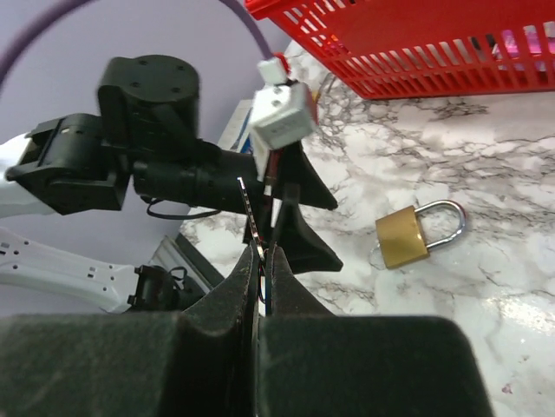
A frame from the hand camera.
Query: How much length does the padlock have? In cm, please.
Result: It's 10 cm long.
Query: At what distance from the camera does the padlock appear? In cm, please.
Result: The padlock sits about 39 cm away.
